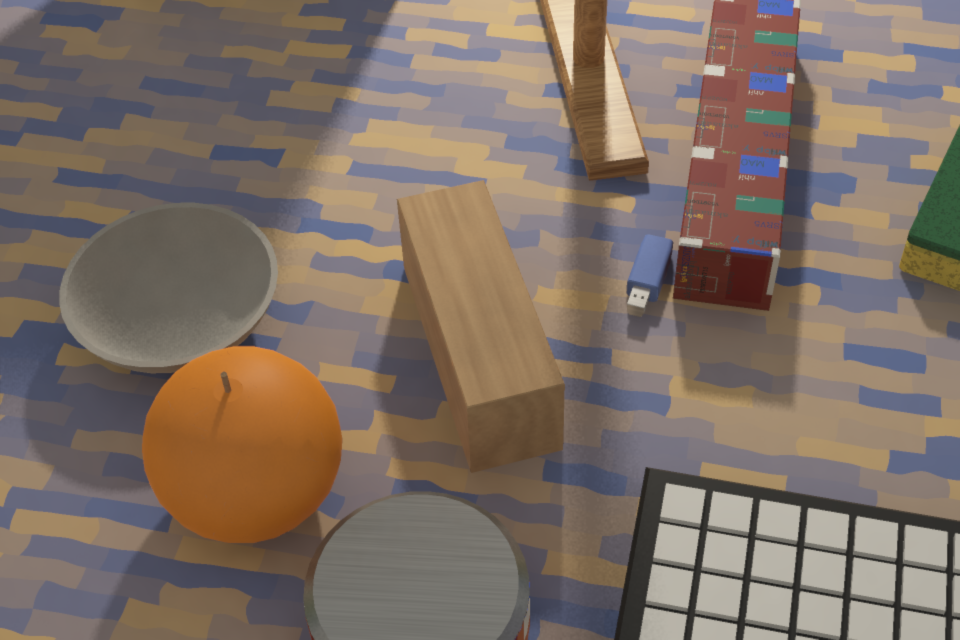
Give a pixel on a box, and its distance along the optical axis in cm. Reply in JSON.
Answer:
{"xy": [740, 156], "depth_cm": 66.5}

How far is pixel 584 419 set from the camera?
619 mm

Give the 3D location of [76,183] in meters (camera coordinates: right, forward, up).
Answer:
(-0.204, 0.721, 0.069)

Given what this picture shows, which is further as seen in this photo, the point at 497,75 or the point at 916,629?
the point at 497,75

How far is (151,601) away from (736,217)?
11.88 inches

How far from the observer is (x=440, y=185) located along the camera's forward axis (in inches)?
28.04

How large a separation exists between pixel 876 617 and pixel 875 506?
2.07 inches

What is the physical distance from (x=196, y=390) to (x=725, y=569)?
215 millimetres

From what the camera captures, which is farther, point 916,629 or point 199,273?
point 199,273

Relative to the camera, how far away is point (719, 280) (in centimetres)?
64.4

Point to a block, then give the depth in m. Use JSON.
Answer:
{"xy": [481, 327], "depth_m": 0.592}

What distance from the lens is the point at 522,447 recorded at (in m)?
0.599

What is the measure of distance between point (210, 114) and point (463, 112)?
13.4cm

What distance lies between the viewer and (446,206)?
63.7 cm

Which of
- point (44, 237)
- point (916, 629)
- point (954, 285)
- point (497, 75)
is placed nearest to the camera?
point (916, 629)

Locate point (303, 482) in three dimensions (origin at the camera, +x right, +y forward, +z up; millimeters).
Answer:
(-68, 547, -62)

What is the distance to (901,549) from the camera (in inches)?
21.98

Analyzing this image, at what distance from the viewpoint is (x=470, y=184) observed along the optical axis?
64.5 cm

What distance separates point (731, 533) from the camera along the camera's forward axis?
0.565m
